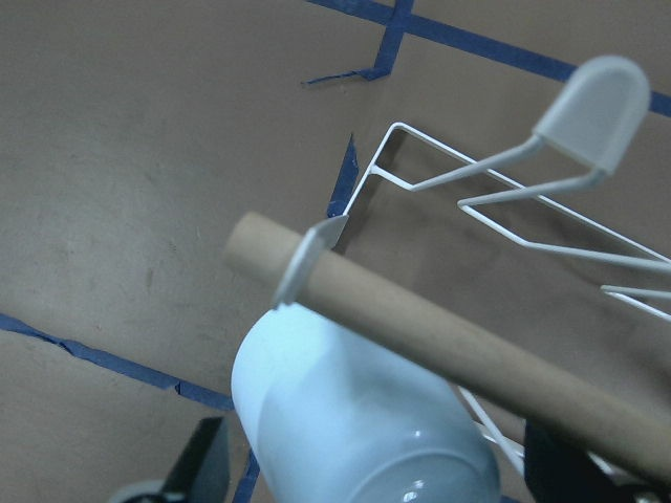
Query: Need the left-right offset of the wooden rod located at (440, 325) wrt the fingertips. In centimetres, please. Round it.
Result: 1 right
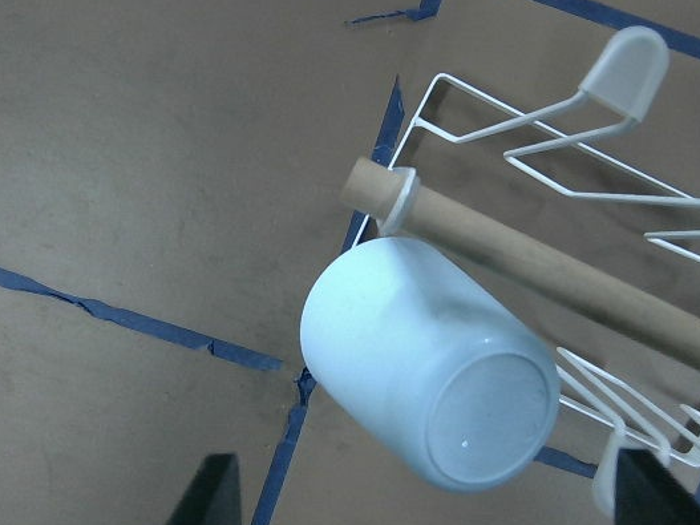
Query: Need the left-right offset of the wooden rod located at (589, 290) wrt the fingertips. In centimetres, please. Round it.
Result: 5 right
